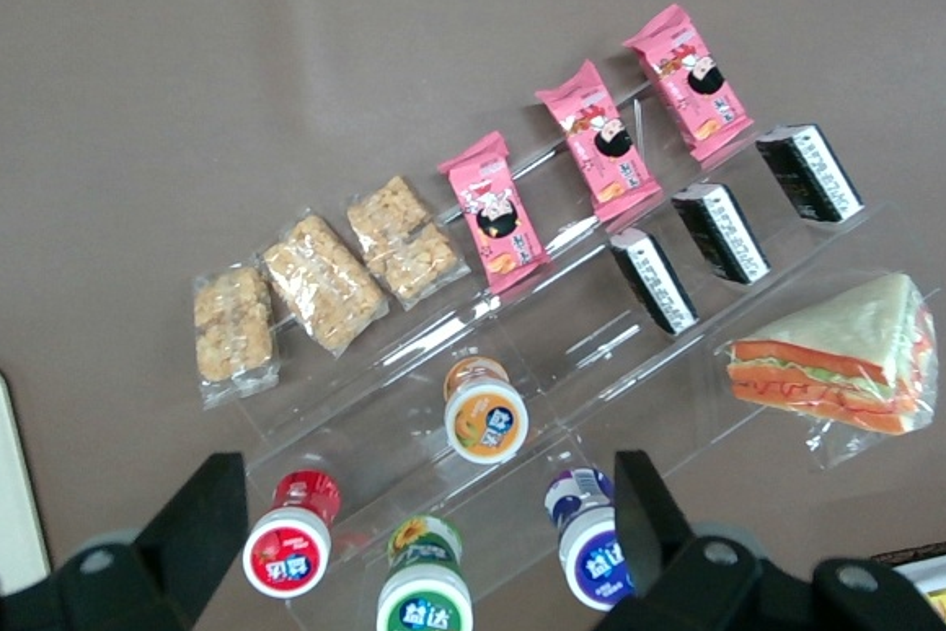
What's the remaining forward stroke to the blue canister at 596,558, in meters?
About 0.189 m along the axis.
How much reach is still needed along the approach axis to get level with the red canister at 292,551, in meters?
0.235 m in the pointing direction.
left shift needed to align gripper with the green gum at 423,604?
yes
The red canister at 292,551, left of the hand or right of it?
For the red canister at 292,551, it's left.
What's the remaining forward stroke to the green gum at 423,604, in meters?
0.180 m more.
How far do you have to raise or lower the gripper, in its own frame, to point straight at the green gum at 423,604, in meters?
For the arm to point straight at the green gum at 423,604, its up/down shift in the gripper's frame is 0.178 m down.
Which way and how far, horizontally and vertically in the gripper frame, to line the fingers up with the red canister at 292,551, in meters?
It's 0.112 m to the left and 0.183 m down in the gripper's frame.
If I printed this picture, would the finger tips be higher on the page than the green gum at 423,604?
Yes.
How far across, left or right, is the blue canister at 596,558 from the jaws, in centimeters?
Should be 7.9 cm to the right.
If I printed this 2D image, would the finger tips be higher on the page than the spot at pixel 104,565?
Yes.
